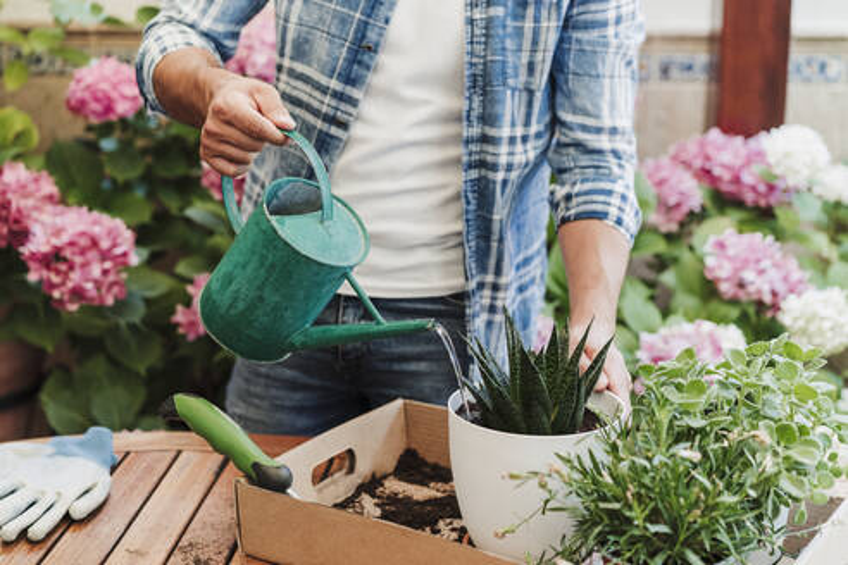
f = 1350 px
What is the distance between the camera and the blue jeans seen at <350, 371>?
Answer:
Approximately 174.8 cm
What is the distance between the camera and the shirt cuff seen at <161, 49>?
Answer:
Approximately 160.5 cm
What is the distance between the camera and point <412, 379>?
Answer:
Approximately 174.1 cm
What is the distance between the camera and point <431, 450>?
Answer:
Approximately 158.9 cm
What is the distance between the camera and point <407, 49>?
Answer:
Approximately 165.6 cm
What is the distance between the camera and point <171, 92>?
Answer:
Approximately 158.1 cm
